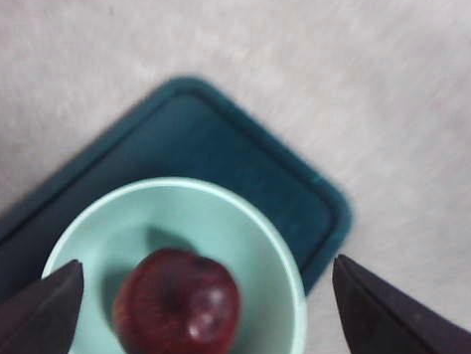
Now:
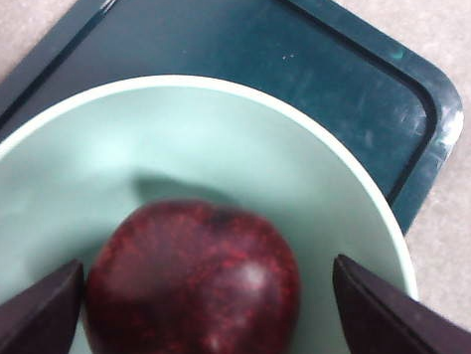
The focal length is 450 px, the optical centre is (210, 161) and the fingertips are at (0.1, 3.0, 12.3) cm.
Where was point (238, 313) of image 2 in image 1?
[207, 311]
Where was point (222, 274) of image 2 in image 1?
[199, 290]
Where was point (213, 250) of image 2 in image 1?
[196, 277]
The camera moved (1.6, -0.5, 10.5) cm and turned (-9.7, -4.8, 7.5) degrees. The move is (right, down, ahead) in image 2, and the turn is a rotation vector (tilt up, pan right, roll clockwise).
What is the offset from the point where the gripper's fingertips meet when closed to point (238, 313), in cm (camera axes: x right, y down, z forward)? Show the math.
Match in image 1: (207, 311)
Lens distortion: small
With the camera's turn undone = (207, 311) rotated by (9.7, 4.8, -7.5) degrees = (258, 228)
Disparity in y = 228 − 313 = -85 px
Pixels from centre = 228 − 161 = 67 px
Depth = (focal length × move down − pixels from centre × move ahead) ÷ disparity = (450 × (-0.5) − 67 × 10.5) ÷ (-85) = (-225 − 703.5) ÷ (-85) = -928.5 ÷ (-85) = 10.9 cm
Right of the camera = (x − centre x) × depth ÷ focal length = (238 − 210) × 10.9 ÷ 450 = 0.7 cm
Down from the camera = (y − centre y) × depth ÷ focal length = (313 − 161) × 10.9 ÷ 450 = 3.7 cm
Offset = (right, down, depth) − fingertips = (0.7, 3.7, 10.9) − (0.1, 3.0, 12.3) = (0.6, 0.7, -1.4) cm
Between the fingers? yes
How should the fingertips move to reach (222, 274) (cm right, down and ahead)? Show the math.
Match in image 1: (199, 290)
Lens distortion: small
With the camera's turn undone = (199, 290) rotated by (9.7, 4.8, -7.5) degrees = (248, 209)
Disparity in y = 209 − 274 = -65 px
Pixels from centre = 209 − 161 = 48 px
Depth = (focal length × move down − pixels from centre × move ahead) ÷ disparity = (450 × (-0.5) − 48 × 10.5) ÷ (-65) = (-225 − 504) ÷ (-65) = -729 ÷ (-65) = 11.2 cm
Right of the camera = (x − centre x) × depth ÷ focal length = (222 − 210) × 11.2 ÷ 450 = 0.3 cm
Down from the camera = (y − centre y) × depth ÷ focal length = (274 − 161) × 11.2 ÷ 450 = 2.8 cm
Offset = (right, down, depth) − fingertips = (0.3, 2.8, 11.2) − (0.1, 3.0, 12.3) = (0.2, -0.2, -1.1) cm
Between the fingers? yes
